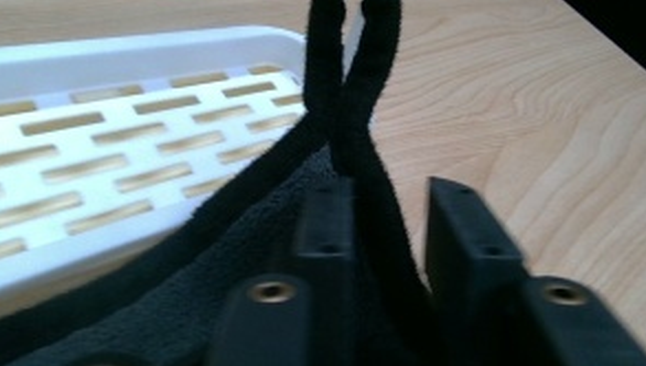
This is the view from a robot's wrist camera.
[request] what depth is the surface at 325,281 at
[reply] It's roughly 3.0 inches from the lens.
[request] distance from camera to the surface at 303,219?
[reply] The depth is 3.5 inches.
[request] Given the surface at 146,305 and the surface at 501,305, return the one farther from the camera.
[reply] The surface at 146,305 is further away.
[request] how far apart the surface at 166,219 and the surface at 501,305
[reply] 3.2 inches or so.
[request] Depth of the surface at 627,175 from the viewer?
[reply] I'd estimate 10.0 inches.
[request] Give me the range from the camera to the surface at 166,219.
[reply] Approximately 4.8 inches.
